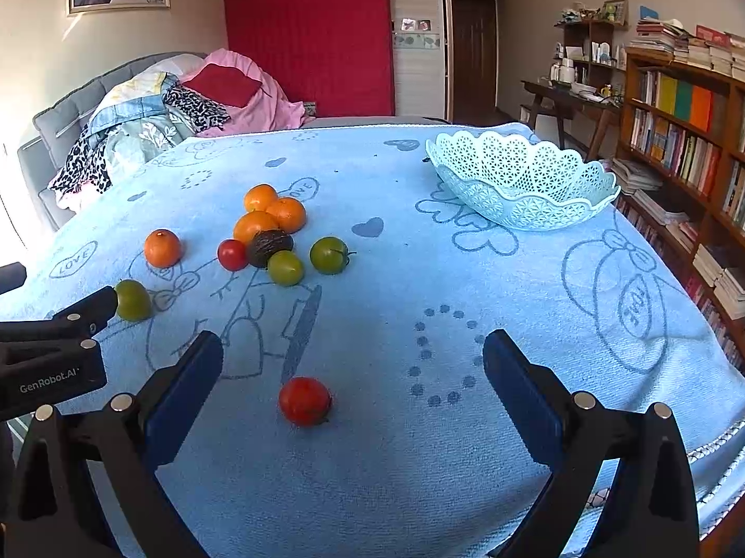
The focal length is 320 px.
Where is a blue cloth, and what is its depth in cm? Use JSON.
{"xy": [419, 475], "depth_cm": 12.3}
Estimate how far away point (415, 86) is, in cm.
311.1
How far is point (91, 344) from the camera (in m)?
0.090
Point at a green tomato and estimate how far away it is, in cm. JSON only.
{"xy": [285, 268], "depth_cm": 23.8}
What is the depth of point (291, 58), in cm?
287.2
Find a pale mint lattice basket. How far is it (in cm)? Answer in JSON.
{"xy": [503, 166], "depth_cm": 37.5}
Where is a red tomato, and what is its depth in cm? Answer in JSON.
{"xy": [302, 399], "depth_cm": 14.7}
